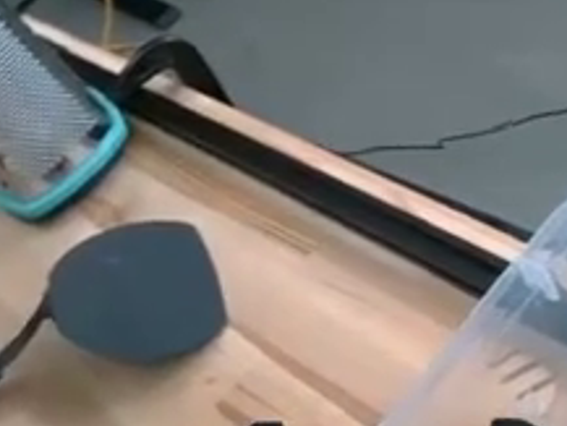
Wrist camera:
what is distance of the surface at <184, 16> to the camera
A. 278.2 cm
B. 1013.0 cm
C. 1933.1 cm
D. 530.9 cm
A
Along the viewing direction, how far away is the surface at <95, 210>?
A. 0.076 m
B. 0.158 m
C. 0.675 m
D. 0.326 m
C
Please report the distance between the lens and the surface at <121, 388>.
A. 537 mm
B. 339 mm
A
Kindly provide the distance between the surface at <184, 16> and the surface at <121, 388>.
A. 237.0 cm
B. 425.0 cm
A
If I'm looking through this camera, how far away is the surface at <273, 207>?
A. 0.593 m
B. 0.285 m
A
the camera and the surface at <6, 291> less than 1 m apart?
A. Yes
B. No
A
